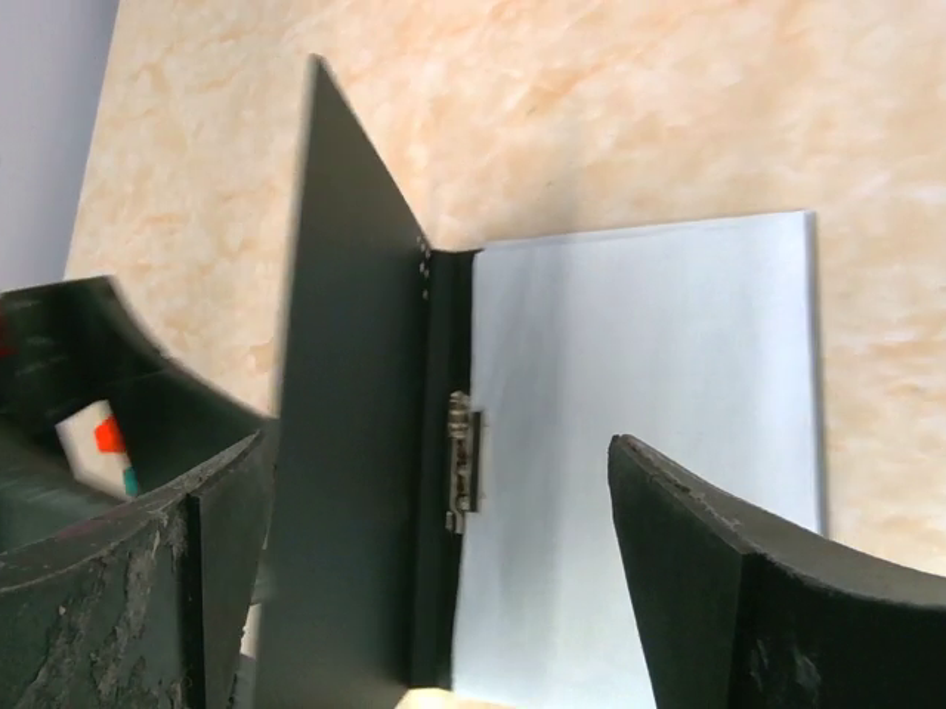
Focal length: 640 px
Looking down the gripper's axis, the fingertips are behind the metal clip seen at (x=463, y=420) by 0.18m.
